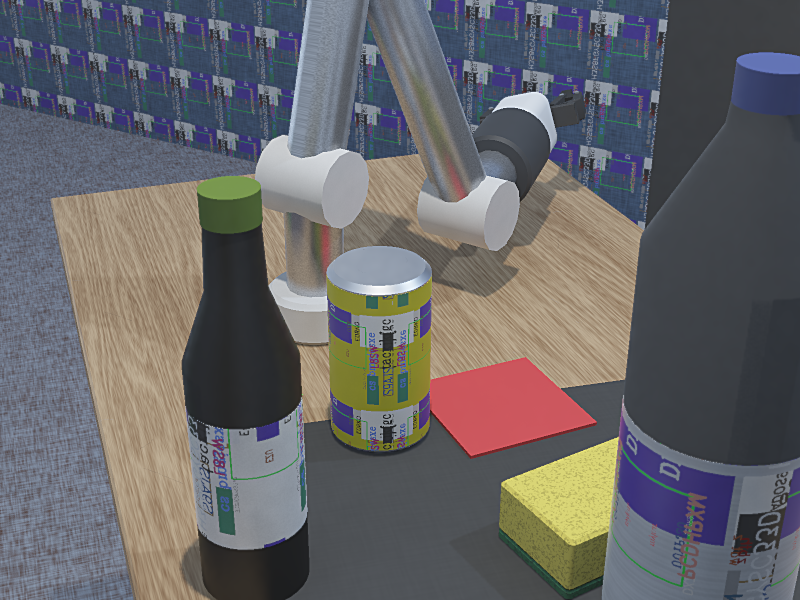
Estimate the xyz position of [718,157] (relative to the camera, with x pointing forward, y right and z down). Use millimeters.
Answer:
(448, 124, -56)

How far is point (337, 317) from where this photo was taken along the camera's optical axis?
0.709 metres

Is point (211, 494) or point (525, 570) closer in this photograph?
point (211, 494)

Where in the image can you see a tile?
(503,407)

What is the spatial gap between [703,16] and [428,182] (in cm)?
48.3

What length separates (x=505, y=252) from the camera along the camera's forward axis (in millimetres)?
1028

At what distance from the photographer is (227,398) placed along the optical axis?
0.557 meters

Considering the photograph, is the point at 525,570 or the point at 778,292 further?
the point at 525,570

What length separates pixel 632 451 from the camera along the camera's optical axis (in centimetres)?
50.3

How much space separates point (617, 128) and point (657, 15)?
13.03 inches

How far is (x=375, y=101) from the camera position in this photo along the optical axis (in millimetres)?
3548

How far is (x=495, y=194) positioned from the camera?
2.942 ft

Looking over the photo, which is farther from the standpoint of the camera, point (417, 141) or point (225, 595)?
point (417, 141)

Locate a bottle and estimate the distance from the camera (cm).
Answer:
(244,409), 56.0 cm

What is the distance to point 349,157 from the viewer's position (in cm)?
83.0

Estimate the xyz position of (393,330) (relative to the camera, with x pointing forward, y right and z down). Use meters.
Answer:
(0.701, -0.004, 0.019)

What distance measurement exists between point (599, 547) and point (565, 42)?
8.804 ft

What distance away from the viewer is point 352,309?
69.7cm

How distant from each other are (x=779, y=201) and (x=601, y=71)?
2.779m
